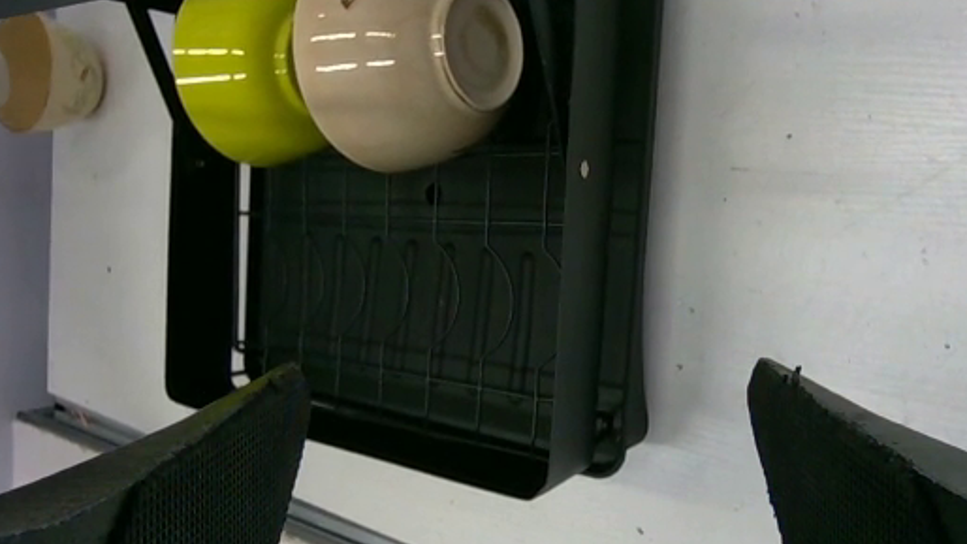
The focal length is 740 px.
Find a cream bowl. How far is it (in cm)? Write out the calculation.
Position in the image: (405, 40)
Endpoints: (294, 54), (522, 54)
Apparent size = 522 - 294 = 228 px
Actual size ≈ 10.4 cm
Distance = focal length * actual size / apparent size = 740 * 10.4 / 228 = 33.8 cm
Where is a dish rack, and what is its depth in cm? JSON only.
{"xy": [456, 304], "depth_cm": 44.6}
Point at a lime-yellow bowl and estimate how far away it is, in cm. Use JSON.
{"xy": [234, 74], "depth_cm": 37.3}
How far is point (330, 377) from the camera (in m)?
0.495
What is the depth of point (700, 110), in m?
0.391
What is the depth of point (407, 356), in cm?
46.4
